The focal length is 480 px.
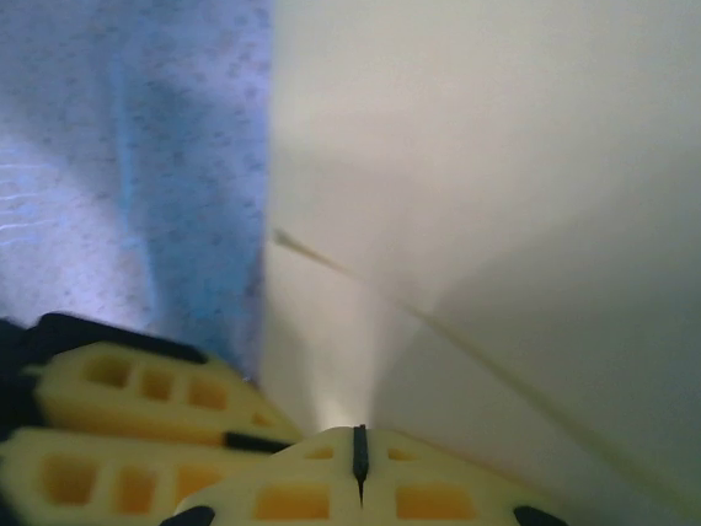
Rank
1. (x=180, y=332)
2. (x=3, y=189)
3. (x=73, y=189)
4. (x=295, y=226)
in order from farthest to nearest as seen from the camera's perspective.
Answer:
(x=3, y=189) → (x=73, y=189) → (x=180, y=332) → (x=295, y=226)

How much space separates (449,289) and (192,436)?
0.069 metres

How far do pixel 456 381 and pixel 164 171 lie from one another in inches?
4.05

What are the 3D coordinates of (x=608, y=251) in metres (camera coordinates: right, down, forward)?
(0.033, -0.001, 0.060)

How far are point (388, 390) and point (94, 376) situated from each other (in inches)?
2.65

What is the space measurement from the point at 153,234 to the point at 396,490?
4.66 inches

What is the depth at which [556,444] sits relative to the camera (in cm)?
7.0

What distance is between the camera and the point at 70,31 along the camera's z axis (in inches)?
6.42

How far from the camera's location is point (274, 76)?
0.317ft

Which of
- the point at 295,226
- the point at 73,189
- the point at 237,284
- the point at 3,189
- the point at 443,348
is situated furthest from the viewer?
the point at 3,189

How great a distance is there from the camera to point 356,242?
0.091m

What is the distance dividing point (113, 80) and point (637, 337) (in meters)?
0.155

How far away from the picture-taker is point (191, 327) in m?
0.149

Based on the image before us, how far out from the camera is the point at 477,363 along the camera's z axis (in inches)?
3.04

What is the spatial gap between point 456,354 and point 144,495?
2.57 inches

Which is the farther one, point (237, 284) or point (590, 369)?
point (237, 284)

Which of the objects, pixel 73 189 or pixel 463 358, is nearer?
pixel 463 358

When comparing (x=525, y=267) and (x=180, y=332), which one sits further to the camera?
(x=180, y=332)

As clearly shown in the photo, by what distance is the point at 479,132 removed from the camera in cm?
6.9

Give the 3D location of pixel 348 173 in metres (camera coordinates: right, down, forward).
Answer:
(0.000, -0.016, 0.089)

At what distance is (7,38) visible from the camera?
21.3cm

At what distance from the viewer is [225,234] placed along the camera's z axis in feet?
0.404

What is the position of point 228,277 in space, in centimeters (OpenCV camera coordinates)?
(-3.2, 0.4, 12.7)
